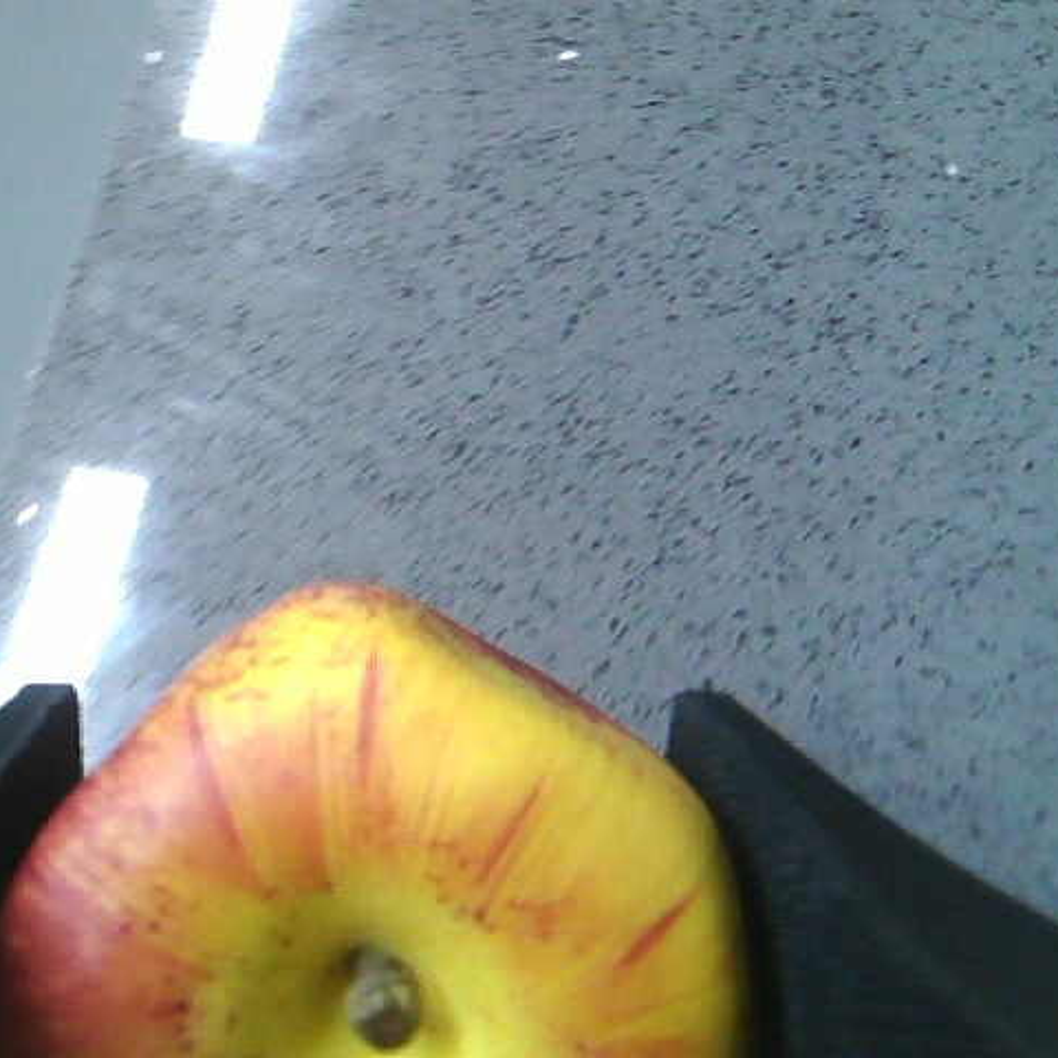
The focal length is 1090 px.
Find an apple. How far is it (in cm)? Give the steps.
Position in the image: (366, 838)
Opposite edges: (51, 819), (710, 819)
Size in pixels = 710 − 51 = 659 px
Physical size ≈ 5.4 cm
Depth = focal length × physical size ÷ size in pixels = 1090 × 5.4 ÷ 659 = 8.9 cm
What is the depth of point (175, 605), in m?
0.26
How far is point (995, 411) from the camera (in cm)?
26.0
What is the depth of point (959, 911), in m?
0.07
